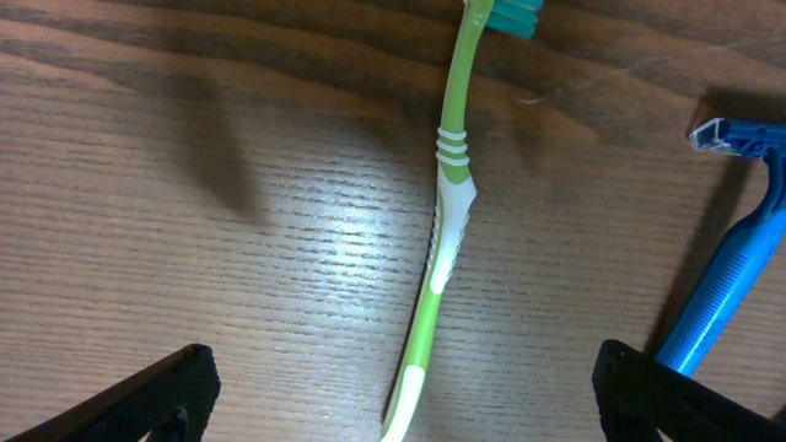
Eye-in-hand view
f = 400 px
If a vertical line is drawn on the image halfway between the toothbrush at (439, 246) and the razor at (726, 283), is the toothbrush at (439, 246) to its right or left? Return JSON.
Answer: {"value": "left"}
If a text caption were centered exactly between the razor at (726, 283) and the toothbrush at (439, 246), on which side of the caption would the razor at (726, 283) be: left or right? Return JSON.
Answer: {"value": "right"}
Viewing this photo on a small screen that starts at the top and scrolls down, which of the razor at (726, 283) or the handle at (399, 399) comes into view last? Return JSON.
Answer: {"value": "the handle"}
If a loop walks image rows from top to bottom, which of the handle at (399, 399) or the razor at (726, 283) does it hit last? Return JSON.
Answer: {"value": "the handle"}
